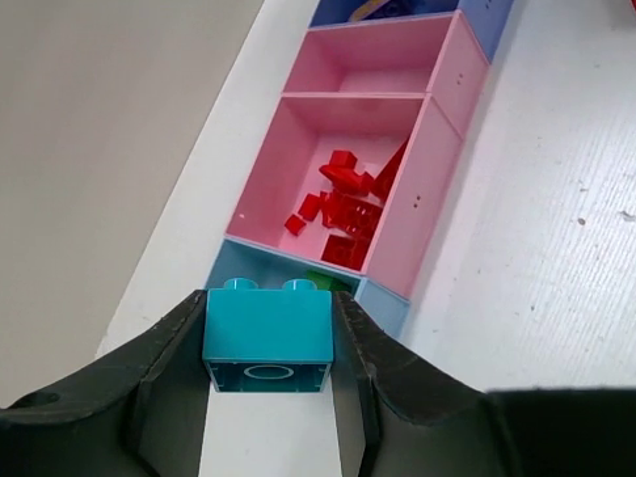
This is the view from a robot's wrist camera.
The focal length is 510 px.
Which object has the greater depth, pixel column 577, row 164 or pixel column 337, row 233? pixel column 337, row 233
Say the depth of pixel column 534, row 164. roughly 40.9cm
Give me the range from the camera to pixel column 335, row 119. roughly 50.5cm
